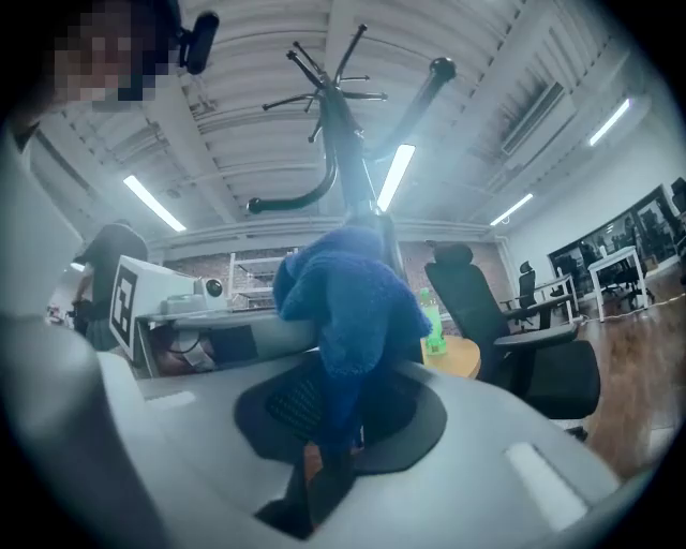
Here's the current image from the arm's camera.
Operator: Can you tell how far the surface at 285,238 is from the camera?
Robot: Maybe 293.3 cm.
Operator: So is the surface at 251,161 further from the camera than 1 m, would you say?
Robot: Yes
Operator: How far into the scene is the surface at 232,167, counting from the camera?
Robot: Roughly 174.2 cm from the viewpoint.
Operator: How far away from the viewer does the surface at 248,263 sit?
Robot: Its depth is about 210.0 cm.
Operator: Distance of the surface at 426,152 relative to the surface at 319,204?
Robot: It's about 180.3 cm.
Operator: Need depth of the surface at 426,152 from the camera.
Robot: Close to 192.6 cm.
